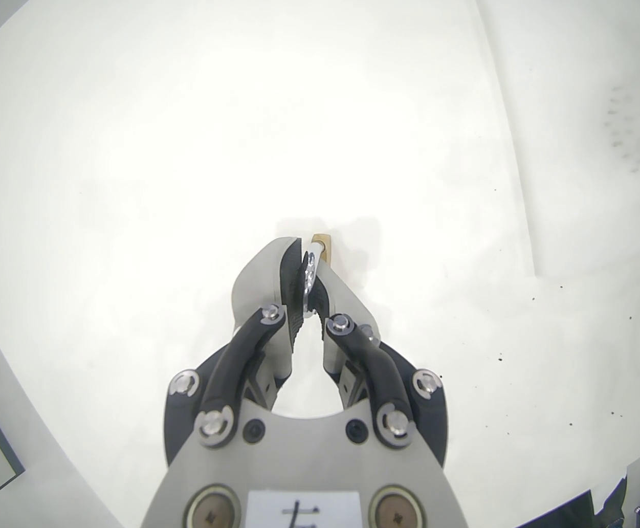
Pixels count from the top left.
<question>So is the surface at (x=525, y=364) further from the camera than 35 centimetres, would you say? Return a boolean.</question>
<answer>False</answer>
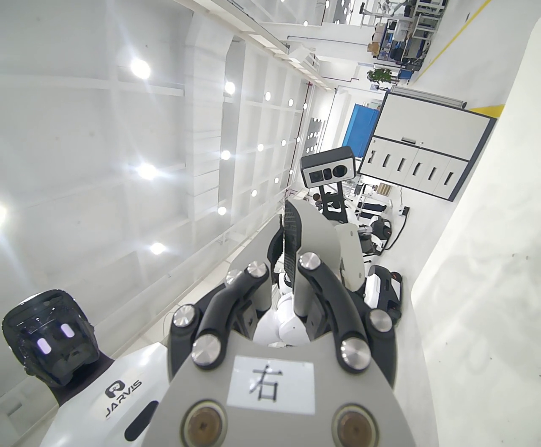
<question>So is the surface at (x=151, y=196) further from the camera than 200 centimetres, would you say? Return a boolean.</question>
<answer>True</answer>
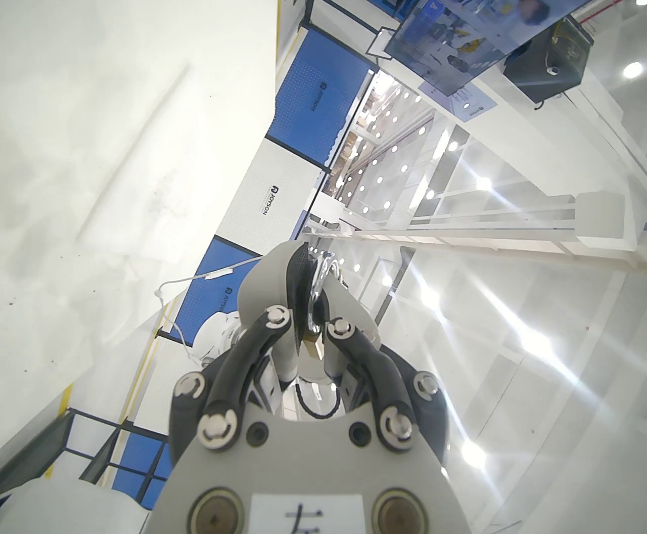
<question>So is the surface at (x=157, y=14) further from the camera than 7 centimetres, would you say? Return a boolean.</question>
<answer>True</answer>
